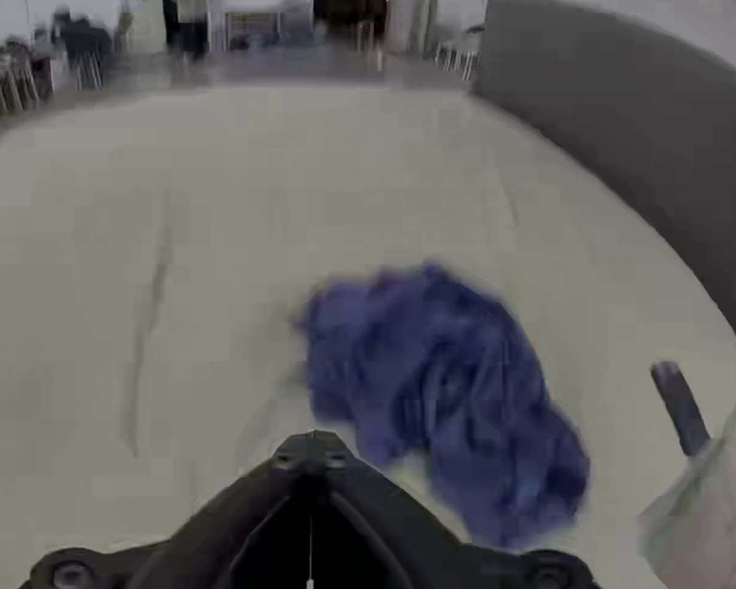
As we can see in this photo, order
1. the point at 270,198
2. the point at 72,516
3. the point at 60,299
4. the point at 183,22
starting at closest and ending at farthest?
the point at 72,516
the point at 60,299
the point at 270,198
the point at 183,22

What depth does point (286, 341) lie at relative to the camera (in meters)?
0.341

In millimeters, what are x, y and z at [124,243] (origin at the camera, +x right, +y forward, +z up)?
(-351, 412, 75)

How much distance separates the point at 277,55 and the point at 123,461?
17.732 ft

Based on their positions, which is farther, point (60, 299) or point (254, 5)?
point (254, 5)

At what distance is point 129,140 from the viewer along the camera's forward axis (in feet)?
2.203

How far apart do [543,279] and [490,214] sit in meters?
0.151

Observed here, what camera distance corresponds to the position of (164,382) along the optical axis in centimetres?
28.7

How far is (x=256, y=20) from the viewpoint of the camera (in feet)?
14.677

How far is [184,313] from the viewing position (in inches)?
13.61

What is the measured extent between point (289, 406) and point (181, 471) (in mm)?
113

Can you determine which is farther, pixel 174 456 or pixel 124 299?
pixel 124 299

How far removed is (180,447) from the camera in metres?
0.249

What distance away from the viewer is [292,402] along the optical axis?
298mm

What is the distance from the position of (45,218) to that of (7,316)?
0.841ft

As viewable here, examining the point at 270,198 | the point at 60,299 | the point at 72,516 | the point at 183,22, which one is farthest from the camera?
the point at 183,22

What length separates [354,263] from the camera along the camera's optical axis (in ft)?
1.416

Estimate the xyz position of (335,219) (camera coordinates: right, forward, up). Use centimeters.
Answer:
(-4.5, 49.2, 11.0)

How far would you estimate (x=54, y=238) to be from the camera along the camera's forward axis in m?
0.403

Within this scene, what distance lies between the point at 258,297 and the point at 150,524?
262 millimetres

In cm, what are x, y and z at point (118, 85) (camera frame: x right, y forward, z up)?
(-318.4, 316.1, 282.4)

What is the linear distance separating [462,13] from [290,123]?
6872 millimetres

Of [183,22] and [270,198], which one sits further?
[183,22]
